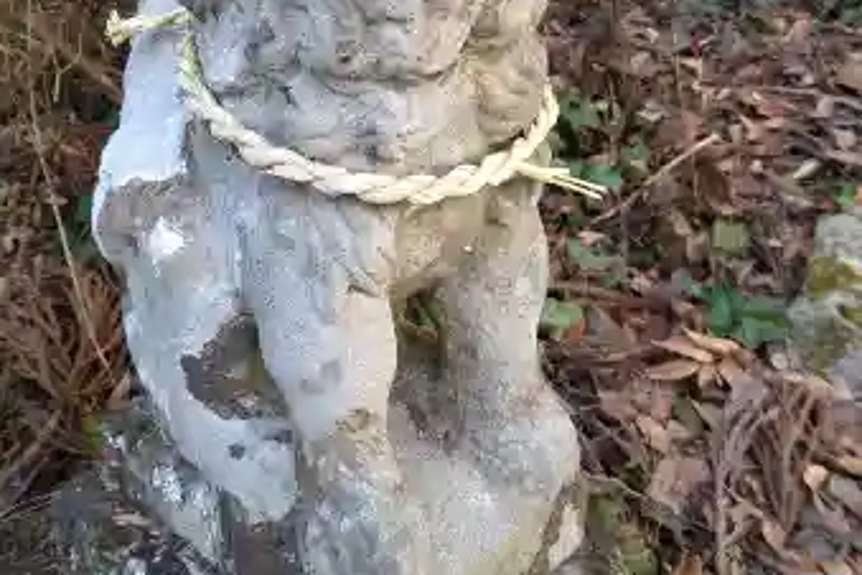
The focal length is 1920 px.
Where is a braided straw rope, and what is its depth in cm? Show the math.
Position in the image: (347, 176)
Endpoints: (108, 34), (596, 197)
Apparent span = sqrt((596 - 108)**2 + (197 - 34)**2) = 515 px
True span ~ 27.5 cm
Depth = focal length * true span / apparent span = 1920 * 27.5 / 515 = 102.5 cm
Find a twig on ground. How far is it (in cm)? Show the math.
Position in the image: (659, 176)
Endpoints: (593, 222), (718, 133)
Apparent span = sqrt((718 - 593)**2 + (222 - 133)**2) = 153 px
True span ~ 15.1 cm
Depth = focal length * true span / apparent span = 1920 * 15.1 / 153 = 189.5 cm
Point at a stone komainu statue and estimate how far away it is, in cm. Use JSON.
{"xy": [349, 77], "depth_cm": 99.3}
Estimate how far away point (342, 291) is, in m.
1.033
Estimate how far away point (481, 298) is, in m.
1.126
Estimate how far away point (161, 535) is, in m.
1.243
